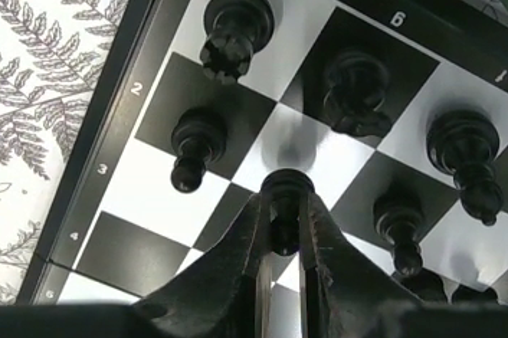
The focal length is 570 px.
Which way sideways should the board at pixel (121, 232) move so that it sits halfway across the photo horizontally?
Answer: right
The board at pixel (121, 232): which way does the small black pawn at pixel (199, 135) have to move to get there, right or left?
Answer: left
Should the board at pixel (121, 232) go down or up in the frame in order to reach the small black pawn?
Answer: up
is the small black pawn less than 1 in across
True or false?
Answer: True.
